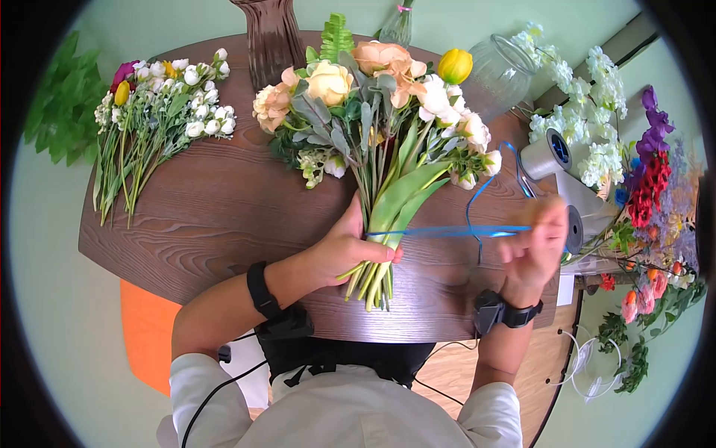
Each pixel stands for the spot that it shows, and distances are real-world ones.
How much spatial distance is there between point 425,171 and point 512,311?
0.703ft

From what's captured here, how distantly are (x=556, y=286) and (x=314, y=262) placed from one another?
51.3 cm

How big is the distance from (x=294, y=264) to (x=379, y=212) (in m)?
0.111

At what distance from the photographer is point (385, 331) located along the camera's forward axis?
30.5 cm

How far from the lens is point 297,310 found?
0.856 ft

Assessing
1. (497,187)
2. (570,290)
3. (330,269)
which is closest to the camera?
(330,269)

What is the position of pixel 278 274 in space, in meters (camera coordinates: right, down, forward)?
(-0.094, 0.054, 0.240)

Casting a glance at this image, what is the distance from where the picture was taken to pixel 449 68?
191 millimetres

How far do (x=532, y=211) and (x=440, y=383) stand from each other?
1232 mm

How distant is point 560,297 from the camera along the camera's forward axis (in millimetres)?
964

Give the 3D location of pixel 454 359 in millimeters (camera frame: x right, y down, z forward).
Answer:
(495, 717, 1018)

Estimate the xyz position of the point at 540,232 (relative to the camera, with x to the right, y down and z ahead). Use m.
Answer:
(0.152, 0.005, 0.153)

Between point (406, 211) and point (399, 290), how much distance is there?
0.400ft

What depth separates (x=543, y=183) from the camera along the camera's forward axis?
39.4cm

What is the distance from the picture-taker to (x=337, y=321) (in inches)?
11.80

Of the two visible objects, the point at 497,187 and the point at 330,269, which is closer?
the point at 330,269

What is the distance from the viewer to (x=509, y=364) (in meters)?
0.261

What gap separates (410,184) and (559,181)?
30.93 inches

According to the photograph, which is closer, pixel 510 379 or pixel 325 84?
pixel 325 84

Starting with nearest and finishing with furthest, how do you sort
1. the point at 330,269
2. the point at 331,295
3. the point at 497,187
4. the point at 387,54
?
the point at 387,54 < the point at 330,269 < the point at 331,295 < the point at 497,187

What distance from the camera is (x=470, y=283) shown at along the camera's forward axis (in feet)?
1.092

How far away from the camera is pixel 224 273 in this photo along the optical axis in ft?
0.923

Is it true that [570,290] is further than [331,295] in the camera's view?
Yes
